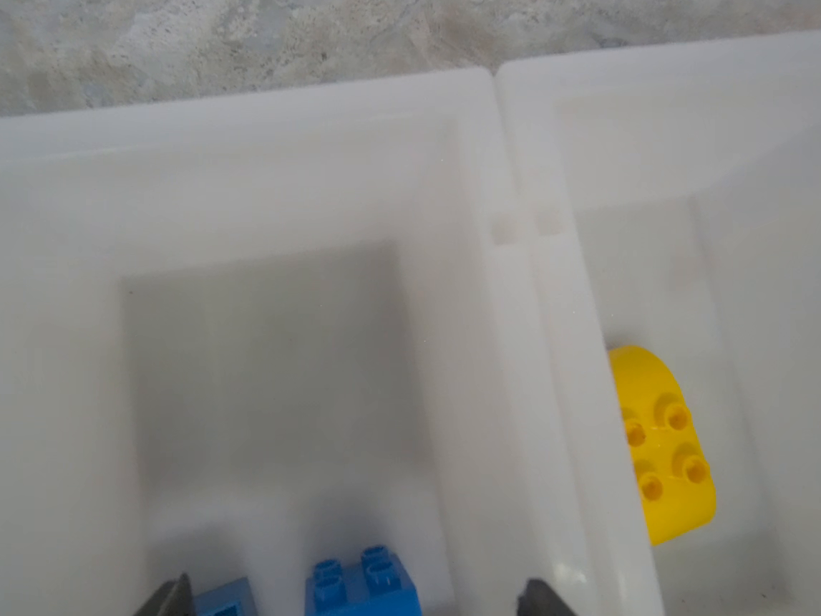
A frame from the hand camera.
Suppose the binned yellow lego at (x=660, y=428) stays put and the gripper edges right from the camera's view. Does the gap between them shrink? Answer: Yes.
If a tool sits on the left side of the binned yellow lego at (x=660, y=428) in the camera's view and pushes it sideways, will the binned yellow lego at (x=660, y=428) move away from the gripper? Answer: Yes.
